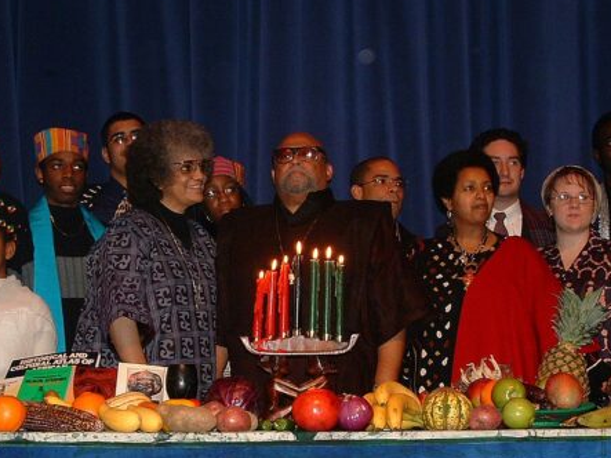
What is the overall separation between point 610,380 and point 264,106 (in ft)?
8.76

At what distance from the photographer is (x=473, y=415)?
3244 mm

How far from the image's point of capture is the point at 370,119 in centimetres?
640

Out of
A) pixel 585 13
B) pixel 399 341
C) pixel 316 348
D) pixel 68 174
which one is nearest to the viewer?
pixel 316 348

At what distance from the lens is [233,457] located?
313 cm

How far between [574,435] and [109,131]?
302 cm

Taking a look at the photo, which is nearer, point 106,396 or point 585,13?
point 106,396

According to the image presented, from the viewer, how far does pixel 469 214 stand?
4.52m

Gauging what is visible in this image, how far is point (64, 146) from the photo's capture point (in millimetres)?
5293

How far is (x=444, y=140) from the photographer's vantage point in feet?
20.8

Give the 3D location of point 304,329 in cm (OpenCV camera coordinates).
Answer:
(0, 28, 345)

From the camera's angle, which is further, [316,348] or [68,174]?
[68,174]

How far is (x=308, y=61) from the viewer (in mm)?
6424

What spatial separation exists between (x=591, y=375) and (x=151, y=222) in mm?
1618

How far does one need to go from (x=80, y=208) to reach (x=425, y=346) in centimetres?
164

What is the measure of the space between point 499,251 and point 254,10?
2.52 m

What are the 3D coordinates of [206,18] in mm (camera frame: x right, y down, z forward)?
(-518, -1096, 6500)

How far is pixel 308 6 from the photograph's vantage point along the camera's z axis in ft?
21.2

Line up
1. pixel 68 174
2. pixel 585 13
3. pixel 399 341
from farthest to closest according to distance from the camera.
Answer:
pixel 585 13 → pixel 68 174 → pixel 399 341

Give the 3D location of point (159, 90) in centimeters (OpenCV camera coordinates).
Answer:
(-76, -72, 652)

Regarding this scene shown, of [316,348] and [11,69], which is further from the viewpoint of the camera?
[11,69]

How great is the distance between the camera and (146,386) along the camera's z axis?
11.4ft

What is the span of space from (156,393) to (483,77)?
3.39 m
